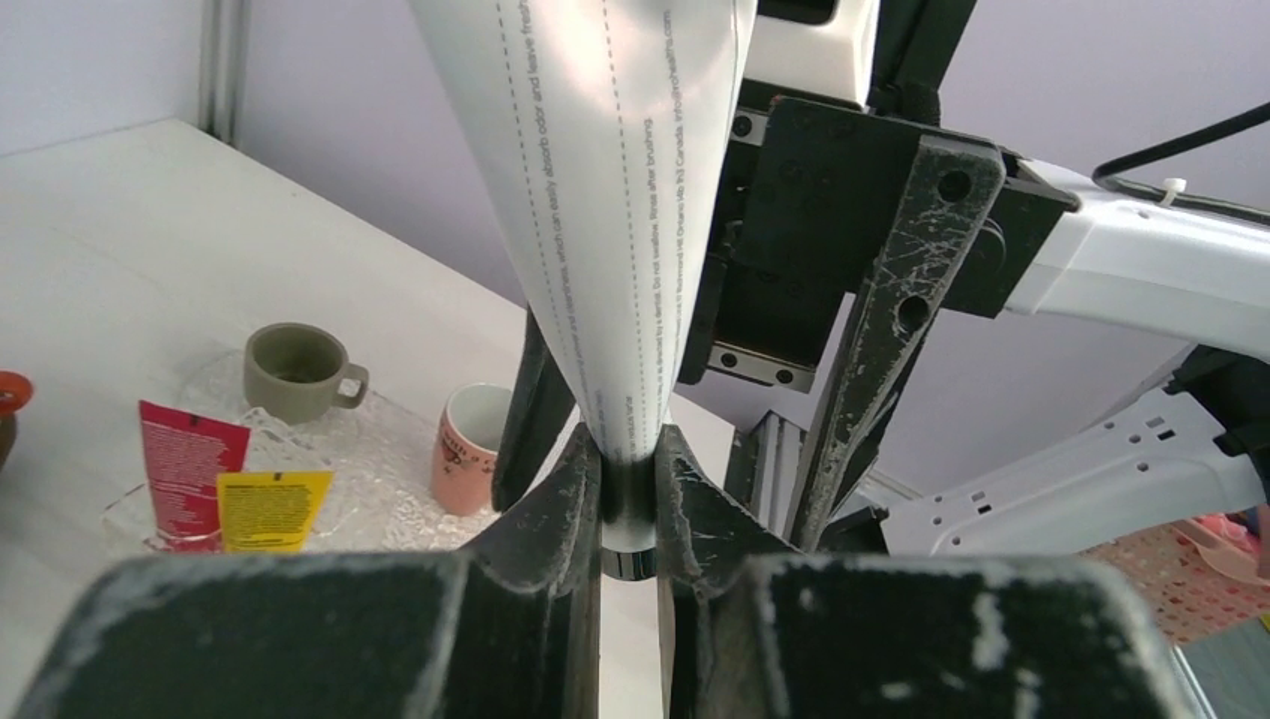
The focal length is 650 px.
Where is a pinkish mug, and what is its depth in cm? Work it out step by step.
Pixel: (474, 418)
Edge pixels: (454, 512), (480, 383)
Size in pixels = sqrt((480 - 454)**2 + (512 - 383)**2) = 132 px
Actual size ~ 9.9 cm
Distance = focal length * actual size / size in pixels = 650 * 9.9 / 132 = 48.8 cm
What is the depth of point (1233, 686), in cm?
233.9
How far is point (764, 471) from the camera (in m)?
0.691
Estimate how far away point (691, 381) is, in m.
0.228
